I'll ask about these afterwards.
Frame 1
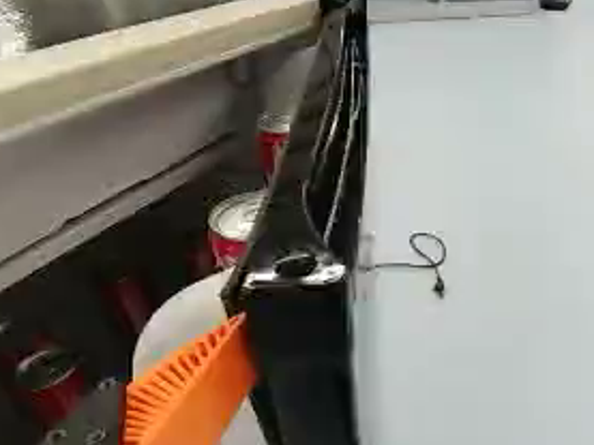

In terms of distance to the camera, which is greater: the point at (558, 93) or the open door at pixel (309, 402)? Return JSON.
{"result": "point at (558, 93)"}

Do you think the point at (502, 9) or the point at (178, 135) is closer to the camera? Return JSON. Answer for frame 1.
{"result": "point at (178, 135)"}

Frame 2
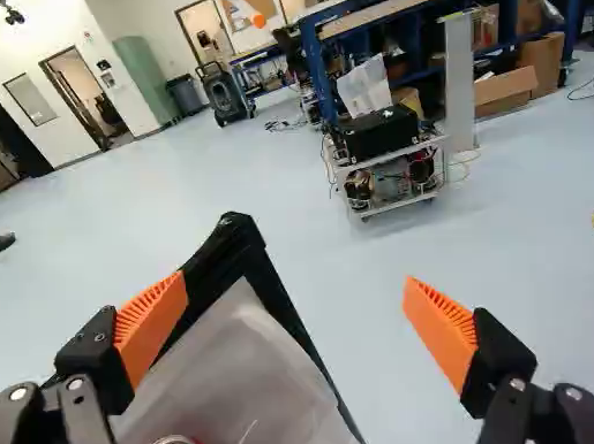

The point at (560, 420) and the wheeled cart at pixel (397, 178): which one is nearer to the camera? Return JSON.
{"result": "point at (560, 420)"}

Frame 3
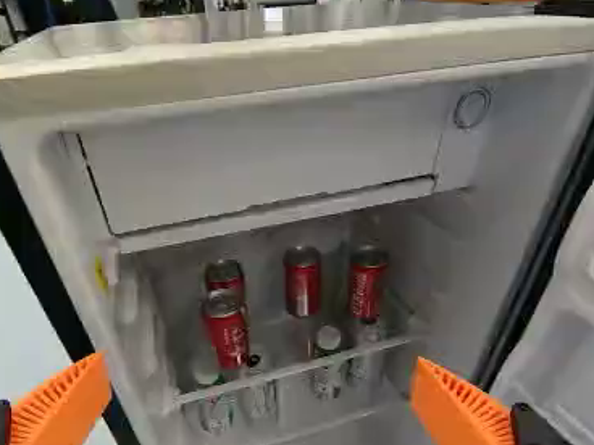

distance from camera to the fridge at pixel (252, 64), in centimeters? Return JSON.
{"result_cm": 23}

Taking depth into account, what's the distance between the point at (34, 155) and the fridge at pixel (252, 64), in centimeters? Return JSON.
{"result_cm": 13}

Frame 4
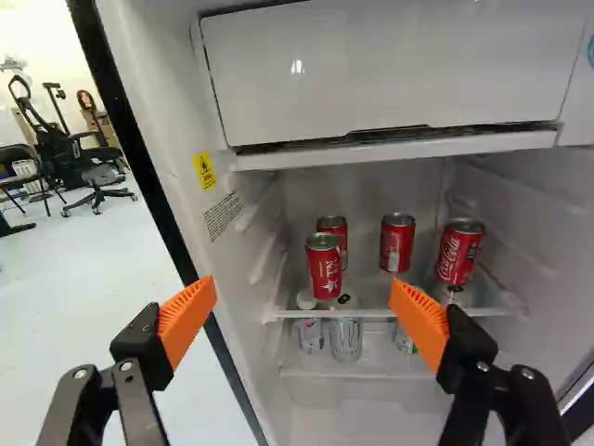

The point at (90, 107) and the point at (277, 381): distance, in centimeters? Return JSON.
{"result_cm": 555}

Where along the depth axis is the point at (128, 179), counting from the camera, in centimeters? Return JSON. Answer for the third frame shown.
{"result_cm": 31}

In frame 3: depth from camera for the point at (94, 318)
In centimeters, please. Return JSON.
{"result_cm": 27}

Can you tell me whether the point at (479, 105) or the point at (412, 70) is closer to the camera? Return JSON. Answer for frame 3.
{"result": "point at (412, 70)"}

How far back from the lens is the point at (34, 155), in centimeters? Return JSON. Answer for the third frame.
{"result_cm": 21}

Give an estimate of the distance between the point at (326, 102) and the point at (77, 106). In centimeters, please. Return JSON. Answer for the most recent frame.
{"result_cm": 563}

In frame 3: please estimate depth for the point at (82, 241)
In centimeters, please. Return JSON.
{"result_cm": 27}

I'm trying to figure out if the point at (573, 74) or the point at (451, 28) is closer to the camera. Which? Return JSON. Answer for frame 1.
{"result": "point at (573, 74)"}

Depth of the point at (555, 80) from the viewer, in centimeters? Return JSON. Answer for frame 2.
{"result_cm": 192}

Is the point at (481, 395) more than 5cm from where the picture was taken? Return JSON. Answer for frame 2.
{"result": true}

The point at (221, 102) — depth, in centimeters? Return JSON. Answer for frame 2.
{"result_cm": 437}

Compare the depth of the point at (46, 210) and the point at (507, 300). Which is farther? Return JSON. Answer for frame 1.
{"result": "point at (507, 300)"}

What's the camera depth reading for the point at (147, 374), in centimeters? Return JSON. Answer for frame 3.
{"result_cm": 41}

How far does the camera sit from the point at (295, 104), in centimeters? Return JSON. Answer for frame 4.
{"result_cm": 21}

